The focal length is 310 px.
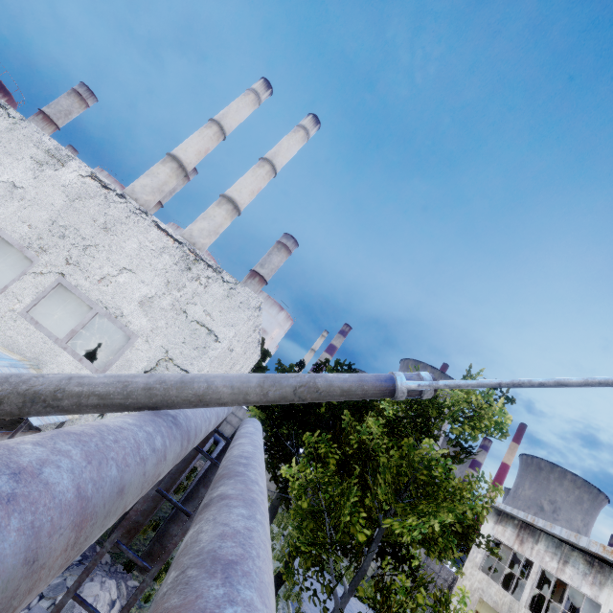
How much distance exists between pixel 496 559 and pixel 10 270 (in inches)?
1365

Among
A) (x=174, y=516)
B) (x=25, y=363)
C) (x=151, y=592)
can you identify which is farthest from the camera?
(x=151, y=592)

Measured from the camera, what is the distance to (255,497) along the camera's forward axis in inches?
93.2

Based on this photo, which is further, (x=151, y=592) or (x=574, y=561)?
(x=574, y=561)

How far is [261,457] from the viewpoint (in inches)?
157

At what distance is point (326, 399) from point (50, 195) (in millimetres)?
10126

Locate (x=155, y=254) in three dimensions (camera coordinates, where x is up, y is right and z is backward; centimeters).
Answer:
(147, -424, -862)

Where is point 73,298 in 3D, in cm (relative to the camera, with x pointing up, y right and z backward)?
(49, -1408, -1850)

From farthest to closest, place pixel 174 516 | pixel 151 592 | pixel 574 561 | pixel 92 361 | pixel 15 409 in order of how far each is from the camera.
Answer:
pixel 574 561 > pixel 92 361 > pixel 151 592 > pixel 174 516 > pixel 15 409

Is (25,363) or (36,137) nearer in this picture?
(25,363)

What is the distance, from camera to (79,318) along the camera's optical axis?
19219 millimetres

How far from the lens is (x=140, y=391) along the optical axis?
8.48ft

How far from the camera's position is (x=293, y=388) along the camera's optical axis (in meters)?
2.80

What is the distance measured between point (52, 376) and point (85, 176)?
878 centimetres

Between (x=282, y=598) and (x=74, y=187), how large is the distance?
668 inches

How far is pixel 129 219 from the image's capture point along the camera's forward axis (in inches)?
345

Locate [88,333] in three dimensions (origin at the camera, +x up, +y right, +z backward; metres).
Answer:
(-1.36, -10.89, -15.31)

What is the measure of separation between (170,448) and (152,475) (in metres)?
0.38

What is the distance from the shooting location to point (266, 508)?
2502mm

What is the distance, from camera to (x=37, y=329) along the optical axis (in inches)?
305

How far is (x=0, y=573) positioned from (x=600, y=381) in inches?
131

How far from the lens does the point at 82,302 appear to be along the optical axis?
59.4 ft

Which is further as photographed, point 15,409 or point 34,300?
point 34,300
